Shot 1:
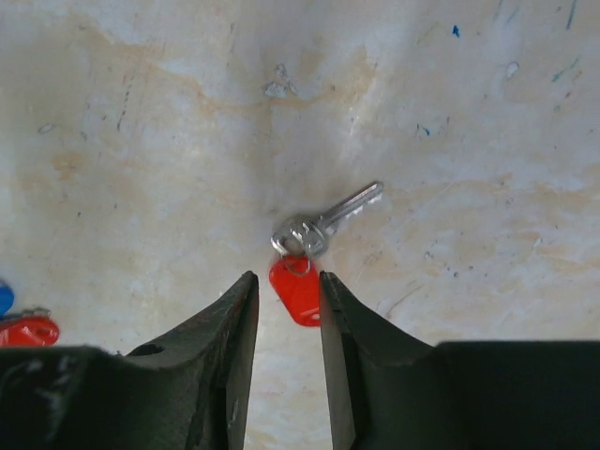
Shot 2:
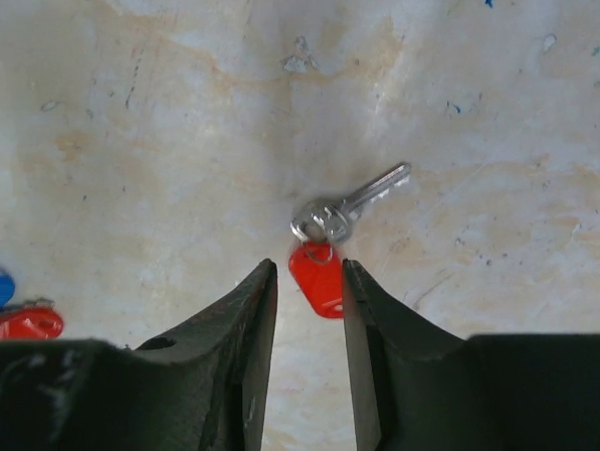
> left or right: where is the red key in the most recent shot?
left
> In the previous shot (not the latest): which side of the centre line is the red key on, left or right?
left
